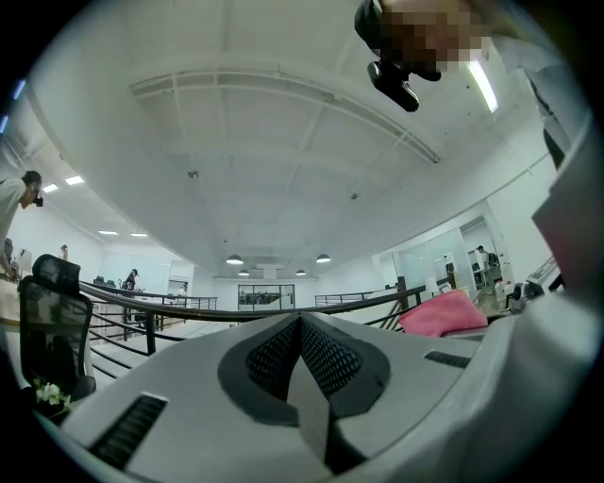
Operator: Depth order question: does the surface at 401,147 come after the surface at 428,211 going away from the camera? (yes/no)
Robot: No
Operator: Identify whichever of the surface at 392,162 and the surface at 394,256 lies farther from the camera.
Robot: the surface at 394,256
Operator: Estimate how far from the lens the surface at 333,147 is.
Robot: Around 2.44 meters.
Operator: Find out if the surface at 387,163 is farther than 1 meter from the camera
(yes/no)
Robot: Yes
